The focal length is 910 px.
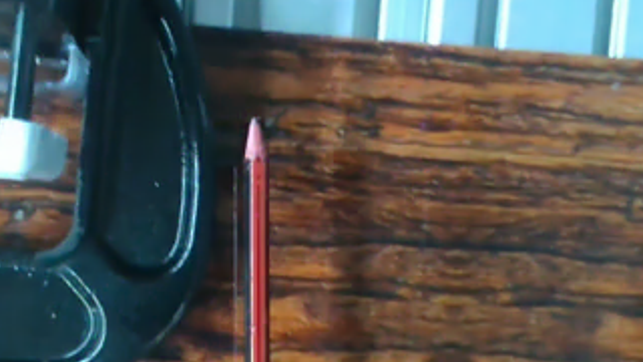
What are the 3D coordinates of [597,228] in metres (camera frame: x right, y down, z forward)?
(0.092, 0.016, 0.307)

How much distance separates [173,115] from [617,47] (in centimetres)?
14.9

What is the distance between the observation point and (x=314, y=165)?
295 mm

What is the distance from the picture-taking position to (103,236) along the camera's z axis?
271mm

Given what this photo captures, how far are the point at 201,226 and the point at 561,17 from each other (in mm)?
138

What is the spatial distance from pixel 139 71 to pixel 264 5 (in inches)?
1.96

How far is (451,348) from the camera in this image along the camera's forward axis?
0.300 meters

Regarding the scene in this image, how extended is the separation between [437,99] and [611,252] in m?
0.078

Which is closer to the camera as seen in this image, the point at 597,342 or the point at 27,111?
the point at 27,111

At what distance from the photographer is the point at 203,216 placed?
0.274 meters

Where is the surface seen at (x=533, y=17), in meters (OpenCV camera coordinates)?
(0.069, -0.054, 0.307)

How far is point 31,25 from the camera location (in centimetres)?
20.7

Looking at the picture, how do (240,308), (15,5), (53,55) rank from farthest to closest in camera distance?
(240,308) → (53,55) → (15,5)

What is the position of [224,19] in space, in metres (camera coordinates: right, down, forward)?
(-0.031, -0.052, 0.293)

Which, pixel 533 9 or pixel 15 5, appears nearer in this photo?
pixel 15 5

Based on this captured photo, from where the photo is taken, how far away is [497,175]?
30.3 centimetres

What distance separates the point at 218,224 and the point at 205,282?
0.019 m

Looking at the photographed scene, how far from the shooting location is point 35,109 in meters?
0.282

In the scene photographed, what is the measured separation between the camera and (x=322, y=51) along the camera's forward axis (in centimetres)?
29.5

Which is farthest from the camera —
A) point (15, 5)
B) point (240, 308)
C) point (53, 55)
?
point (240, 308)

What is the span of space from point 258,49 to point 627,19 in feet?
0.405

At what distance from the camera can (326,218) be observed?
0.969 feet

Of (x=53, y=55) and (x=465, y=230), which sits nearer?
(x=53, y=55)
